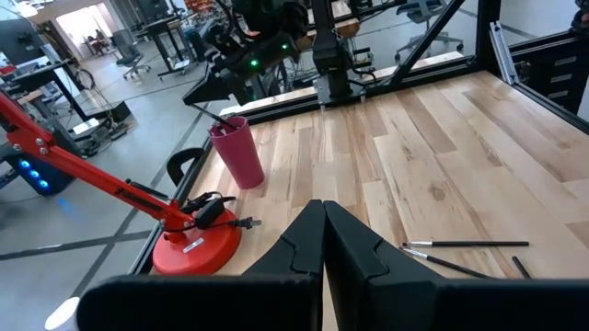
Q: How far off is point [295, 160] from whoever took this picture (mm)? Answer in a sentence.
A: The camera is separated from point [295, 160] by 643 mm.
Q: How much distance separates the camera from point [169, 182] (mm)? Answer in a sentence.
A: The z-distance from the camera to point [169, 182] is 2398 mm.
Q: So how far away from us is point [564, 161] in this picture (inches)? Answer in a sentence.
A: Relative to the camera, point [564, 161] sits at a depth of 17.3 in.
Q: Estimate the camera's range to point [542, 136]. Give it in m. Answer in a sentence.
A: Measured from the camera, point [542, 136] is 0.495 m away.
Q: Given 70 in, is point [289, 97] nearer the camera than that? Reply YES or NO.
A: YES.
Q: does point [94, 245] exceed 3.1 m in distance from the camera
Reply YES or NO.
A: NO.
